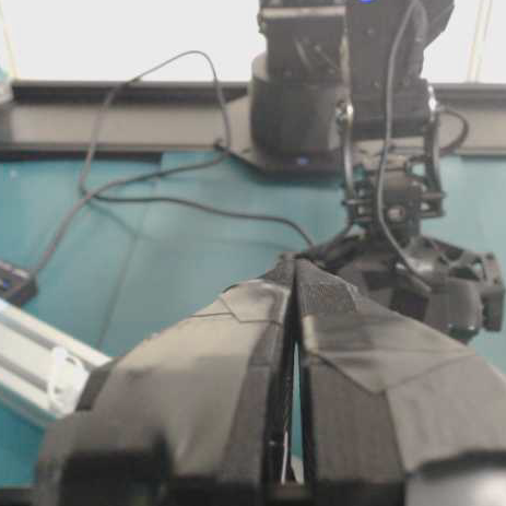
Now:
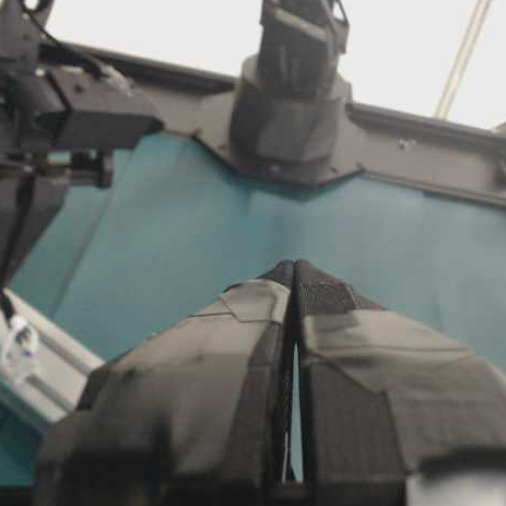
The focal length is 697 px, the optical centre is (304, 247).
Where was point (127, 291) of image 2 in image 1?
[170, 309]
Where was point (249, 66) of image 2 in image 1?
[259, 64]
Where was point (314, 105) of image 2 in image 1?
[330, 88]
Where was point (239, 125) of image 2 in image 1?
[259, 124]
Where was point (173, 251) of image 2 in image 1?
[211, 262]
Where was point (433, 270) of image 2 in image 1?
[485, 234]
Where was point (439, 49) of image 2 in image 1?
[457, 18]
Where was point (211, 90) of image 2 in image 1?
[224, 98]
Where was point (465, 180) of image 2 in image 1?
[503, 138]
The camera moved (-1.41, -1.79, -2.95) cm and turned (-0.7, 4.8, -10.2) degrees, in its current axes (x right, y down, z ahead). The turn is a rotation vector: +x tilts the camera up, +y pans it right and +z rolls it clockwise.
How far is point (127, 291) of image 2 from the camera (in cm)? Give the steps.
Match in image 1: (170, 309)
Lens distortion: small
With the camera's turn undone = (170, 309) rotated by (0.7, -4.8, 10.2) degrees = (100, 271)
Disparity in x = 100 - 127 = -27 px
Pixels from centre = 100 - 304 = -204 px
Depth = (focal length × move right - pixels from centre × move ahead) / disparity = (697 × (-1.41) - (-204) × (-2.95)) / (-27) = (-982.77 - 601.8) / (-27) = -1584.57 / (-27) = 58.7 cm
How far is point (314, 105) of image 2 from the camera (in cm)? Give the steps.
Match in image 1: (330, 88)
Lens distortion: small
With the camera's turn undone = (330, 88) rotated by (0.7, -4.8, 10.2) degrees = (300, 81)
Disparity in y = 81 - 105 = -24 px
Pixels from centre = 81 - 247 = -166 px
Depth = (focal length × move down - pixels from centre × move ahead) / disparity = (697 × (-1.79) - (-166) × (-2.95)) / (-24) = (-1247.63 - 489.7) / (-24) = -1737.33 / (-24) = 72.4 cm
